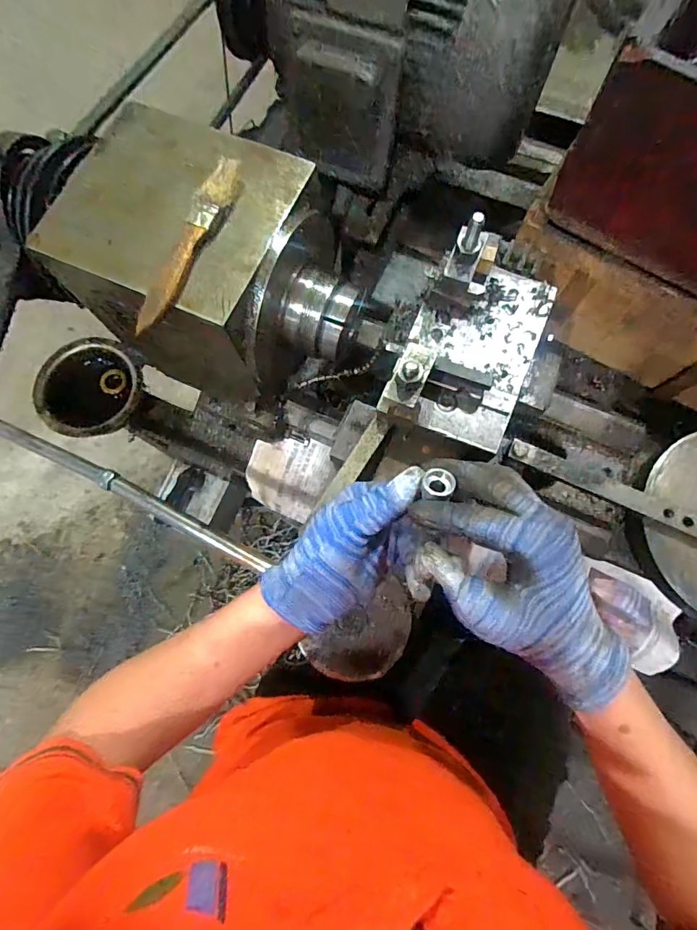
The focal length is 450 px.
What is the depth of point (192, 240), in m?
0.319
